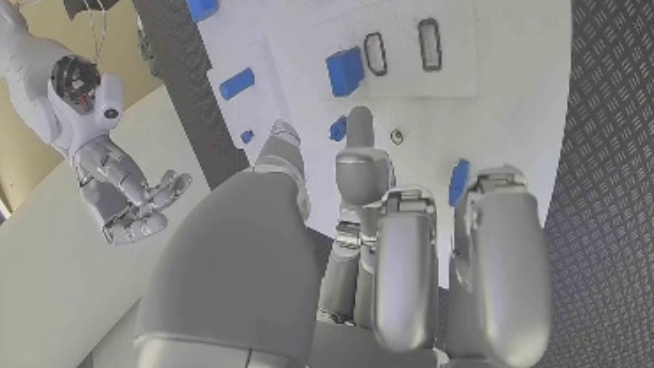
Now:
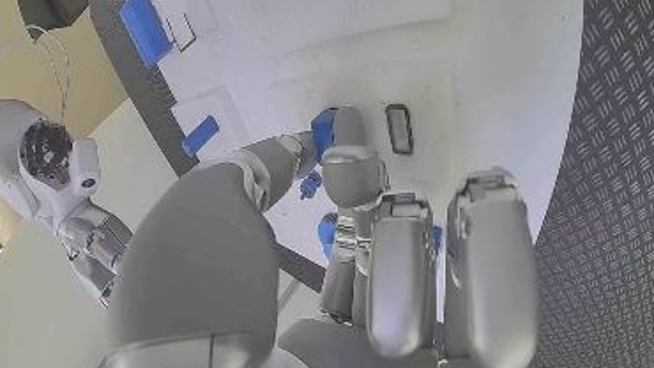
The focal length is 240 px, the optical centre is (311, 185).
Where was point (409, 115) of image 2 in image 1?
[438, 30]
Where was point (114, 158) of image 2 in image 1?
[134, 145]
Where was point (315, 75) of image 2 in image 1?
[356, 7]
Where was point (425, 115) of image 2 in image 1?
[451, 30]
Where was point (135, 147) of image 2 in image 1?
[156, 139]
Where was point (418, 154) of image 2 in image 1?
[445, 70]
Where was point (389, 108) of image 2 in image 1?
[421, 24]
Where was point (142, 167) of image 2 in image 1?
[160, 159]
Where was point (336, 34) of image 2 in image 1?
out of view
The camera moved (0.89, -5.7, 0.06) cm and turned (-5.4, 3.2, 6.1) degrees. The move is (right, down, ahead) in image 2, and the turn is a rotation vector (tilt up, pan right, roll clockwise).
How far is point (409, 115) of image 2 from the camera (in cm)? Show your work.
Match in image 1: (438, 30)
Lens distortion: too large to triangulate
Depth ≈ 10.5 cm
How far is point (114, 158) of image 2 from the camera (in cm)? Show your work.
Match in image 1: (134, 145)
Lens distortion: too large to triangulate
Depth ≈ 107.9 cm
